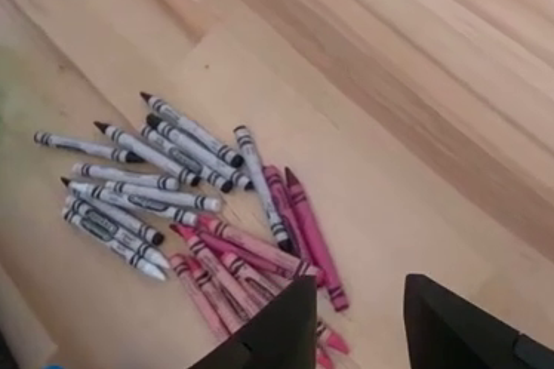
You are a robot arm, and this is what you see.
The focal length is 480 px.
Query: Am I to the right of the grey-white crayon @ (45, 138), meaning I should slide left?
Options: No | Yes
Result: Yes
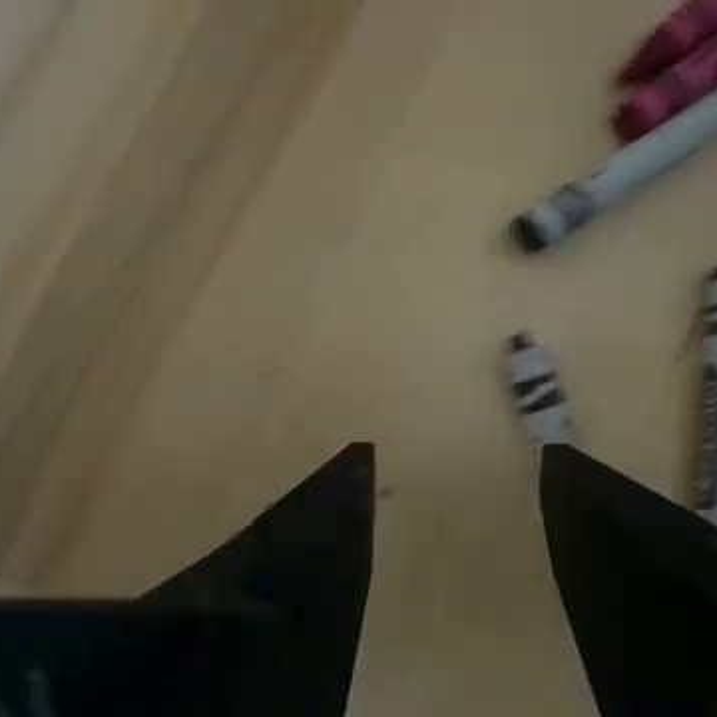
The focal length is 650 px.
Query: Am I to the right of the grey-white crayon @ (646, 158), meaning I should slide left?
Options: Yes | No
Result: No
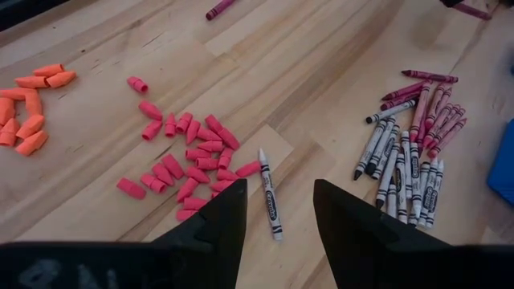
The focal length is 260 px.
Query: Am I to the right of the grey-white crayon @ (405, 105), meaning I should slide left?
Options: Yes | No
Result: No
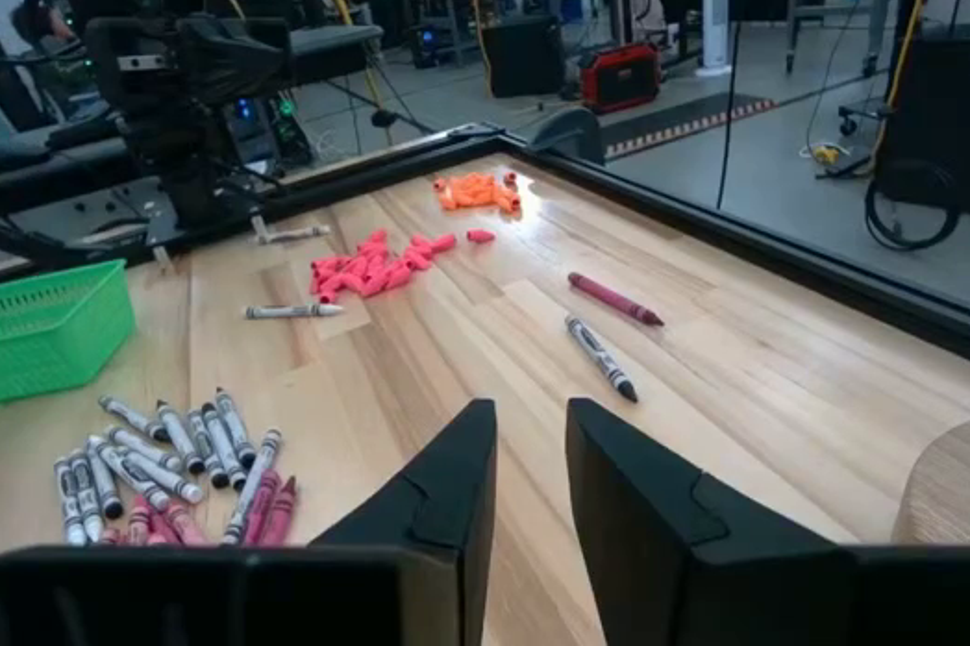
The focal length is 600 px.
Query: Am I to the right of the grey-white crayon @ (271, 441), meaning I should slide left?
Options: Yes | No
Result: Yes
